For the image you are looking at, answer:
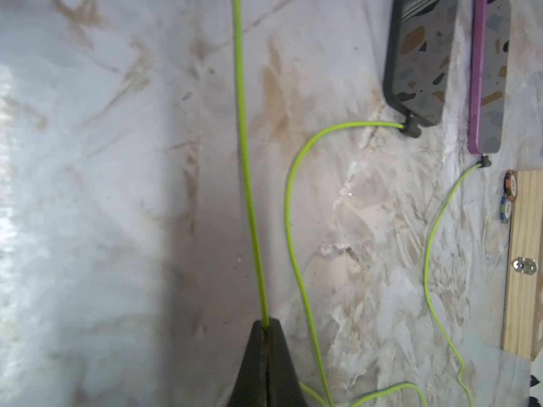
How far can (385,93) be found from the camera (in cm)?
15.5

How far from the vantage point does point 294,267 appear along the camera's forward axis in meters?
0.122

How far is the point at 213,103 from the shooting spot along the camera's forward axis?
3.70 inches

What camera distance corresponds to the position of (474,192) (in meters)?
0.250

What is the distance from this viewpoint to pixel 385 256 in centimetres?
16.8

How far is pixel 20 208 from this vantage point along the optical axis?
0.066m

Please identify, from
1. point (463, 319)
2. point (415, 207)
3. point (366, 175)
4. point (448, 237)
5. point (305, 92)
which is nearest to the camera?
point (305, 92)

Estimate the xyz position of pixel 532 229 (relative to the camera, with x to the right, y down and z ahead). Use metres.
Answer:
(0.344, 0.032, 0.310)

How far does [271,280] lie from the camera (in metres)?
0.115

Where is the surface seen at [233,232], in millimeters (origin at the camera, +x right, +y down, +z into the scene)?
(-17, 12, 102)

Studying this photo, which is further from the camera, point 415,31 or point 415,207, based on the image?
point 415,207

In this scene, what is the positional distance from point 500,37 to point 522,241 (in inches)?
9.68

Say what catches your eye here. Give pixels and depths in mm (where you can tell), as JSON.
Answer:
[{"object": "counter", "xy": [87, 175], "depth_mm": 73}, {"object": "earphone cord", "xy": [246, 158]}]

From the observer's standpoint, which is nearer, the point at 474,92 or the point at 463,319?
the point at 474,92

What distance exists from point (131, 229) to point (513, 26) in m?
0.458

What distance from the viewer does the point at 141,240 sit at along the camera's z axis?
0.272 ft

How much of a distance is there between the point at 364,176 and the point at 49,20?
0.512 feet

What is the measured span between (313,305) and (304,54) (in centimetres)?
12.7
